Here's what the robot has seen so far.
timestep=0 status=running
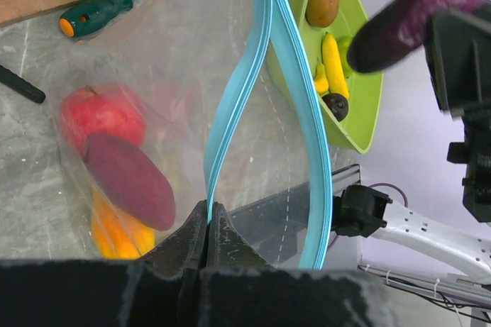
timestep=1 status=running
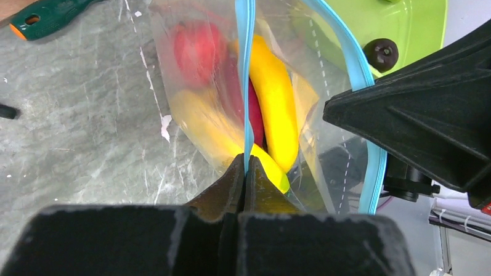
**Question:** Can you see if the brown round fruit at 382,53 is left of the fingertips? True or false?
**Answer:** False.

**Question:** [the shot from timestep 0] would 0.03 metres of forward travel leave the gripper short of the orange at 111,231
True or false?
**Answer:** True.

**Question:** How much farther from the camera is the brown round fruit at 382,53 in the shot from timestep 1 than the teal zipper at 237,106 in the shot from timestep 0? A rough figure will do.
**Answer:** 0.35 metres.

